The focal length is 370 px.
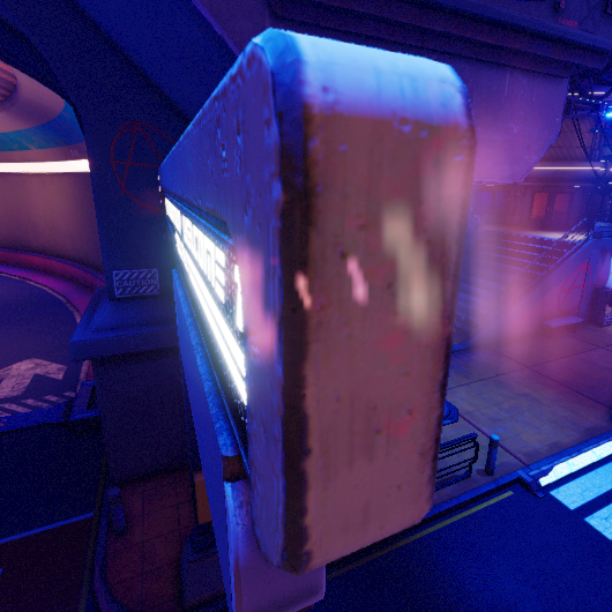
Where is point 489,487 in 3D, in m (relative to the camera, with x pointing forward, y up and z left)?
(9.07, -4.44, -4.50)

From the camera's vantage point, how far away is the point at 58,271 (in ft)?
96.4

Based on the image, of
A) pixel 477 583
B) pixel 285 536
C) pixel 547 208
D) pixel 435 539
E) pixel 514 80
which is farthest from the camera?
pixel 547 208

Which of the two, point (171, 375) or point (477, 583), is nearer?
point (477, 583)

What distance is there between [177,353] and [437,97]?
363 inches

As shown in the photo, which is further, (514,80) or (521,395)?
(521,395)

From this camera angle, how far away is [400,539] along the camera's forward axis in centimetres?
808

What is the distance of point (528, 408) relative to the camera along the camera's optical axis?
1217 cm

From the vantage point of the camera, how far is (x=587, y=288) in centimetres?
1863

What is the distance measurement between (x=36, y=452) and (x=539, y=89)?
46.8 ft

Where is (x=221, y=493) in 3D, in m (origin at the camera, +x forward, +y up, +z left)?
(1.23, -0.59, 0.27)

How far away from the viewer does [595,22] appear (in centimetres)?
385

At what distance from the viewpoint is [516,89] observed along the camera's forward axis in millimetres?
4875

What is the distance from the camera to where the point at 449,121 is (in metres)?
0.44

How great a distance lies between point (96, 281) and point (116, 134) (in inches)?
768

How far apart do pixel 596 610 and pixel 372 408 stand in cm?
960

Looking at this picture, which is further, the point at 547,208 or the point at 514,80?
the point at 547,208

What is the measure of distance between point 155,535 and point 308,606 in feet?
27.2

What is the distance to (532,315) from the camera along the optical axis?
57.9ft

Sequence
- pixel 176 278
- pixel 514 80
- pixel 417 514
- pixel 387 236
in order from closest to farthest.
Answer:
pixel 387 236 < pixel 417 514 < pixel 176 278 < pixel 514 80

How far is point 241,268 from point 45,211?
35807 mm

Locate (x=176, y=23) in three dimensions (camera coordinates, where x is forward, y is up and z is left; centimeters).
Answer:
(414, 323, 148)

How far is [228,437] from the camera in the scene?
44.6 inches
